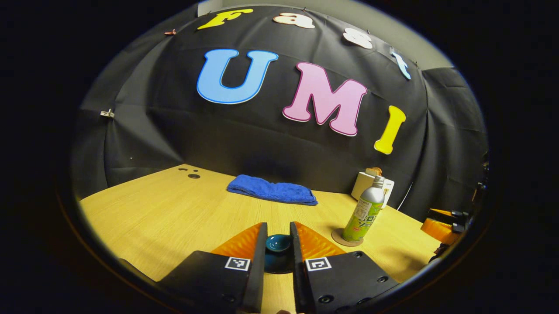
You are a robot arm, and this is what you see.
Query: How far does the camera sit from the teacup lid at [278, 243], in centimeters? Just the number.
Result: 11.1
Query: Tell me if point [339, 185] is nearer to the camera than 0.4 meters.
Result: no
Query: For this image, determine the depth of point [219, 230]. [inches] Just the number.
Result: 9.7
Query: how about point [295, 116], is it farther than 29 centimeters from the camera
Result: yes
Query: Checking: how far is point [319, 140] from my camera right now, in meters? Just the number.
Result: 0.637
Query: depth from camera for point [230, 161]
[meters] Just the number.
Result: 0.632
